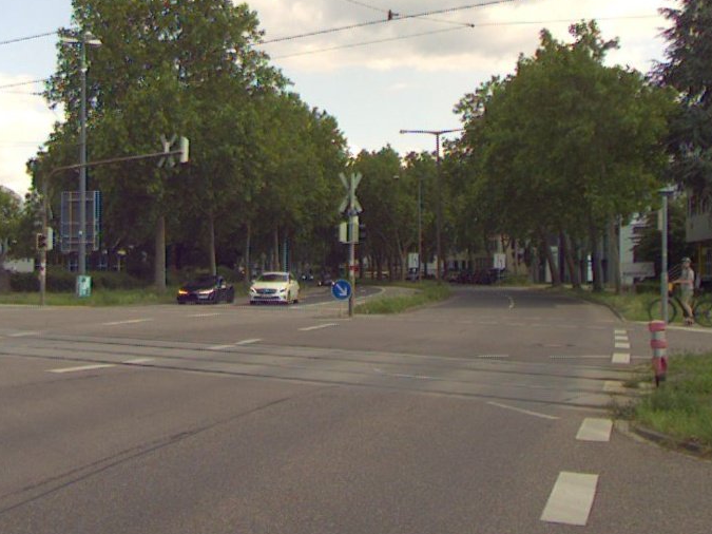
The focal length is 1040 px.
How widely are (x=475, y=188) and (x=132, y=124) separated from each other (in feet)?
103

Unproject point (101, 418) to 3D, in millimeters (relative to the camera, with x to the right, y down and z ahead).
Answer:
(-2247, 1293, 8961)

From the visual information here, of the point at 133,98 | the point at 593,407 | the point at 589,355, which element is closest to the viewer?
the point at 593,407

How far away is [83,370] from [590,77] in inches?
1546

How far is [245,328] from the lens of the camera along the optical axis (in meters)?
21.3

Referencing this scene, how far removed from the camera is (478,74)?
2947 inches

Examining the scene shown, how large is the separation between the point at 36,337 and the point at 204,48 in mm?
38609

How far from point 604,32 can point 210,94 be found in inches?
752

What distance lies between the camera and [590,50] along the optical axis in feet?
171

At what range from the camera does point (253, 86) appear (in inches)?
2200

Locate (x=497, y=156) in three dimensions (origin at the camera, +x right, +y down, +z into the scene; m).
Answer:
(8.09, -6.30, 64.63)

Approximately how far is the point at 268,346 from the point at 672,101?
38082 millimetres

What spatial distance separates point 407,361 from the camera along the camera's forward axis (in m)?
15.5

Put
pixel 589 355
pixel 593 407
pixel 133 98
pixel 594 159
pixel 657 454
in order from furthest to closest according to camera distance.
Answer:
1. pixel 594 159
2. pixel 133 98
3. pixel 589 355
4. pixel 593 407
5. pixel 657 454

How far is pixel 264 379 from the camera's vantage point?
40.3ft

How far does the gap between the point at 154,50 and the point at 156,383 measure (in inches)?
1702

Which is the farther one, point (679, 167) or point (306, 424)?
point (679, 167)

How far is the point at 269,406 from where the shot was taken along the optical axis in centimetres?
994

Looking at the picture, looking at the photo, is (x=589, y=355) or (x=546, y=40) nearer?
(x=589, y=355)

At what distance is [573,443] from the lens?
863cm

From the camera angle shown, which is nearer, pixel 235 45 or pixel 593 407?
pixel 593 407

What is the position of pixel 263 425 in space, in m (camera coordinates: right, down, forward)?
(-0.79, 1.28, 8.74)

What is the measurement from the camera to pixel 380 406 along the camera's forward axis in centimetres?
1020
